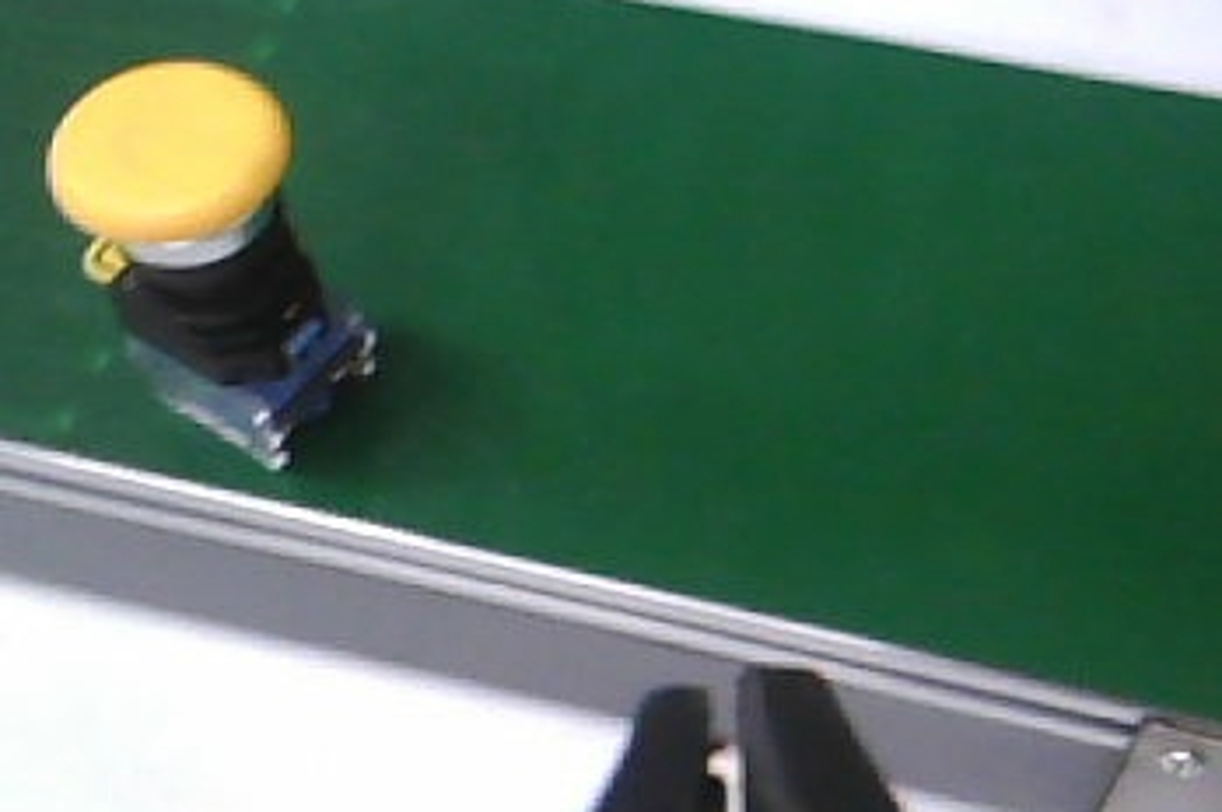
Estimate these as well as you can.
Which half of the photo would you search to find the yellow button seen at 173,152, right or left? Left.
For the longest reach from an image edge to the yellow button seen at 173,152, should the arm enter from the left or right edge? Right.
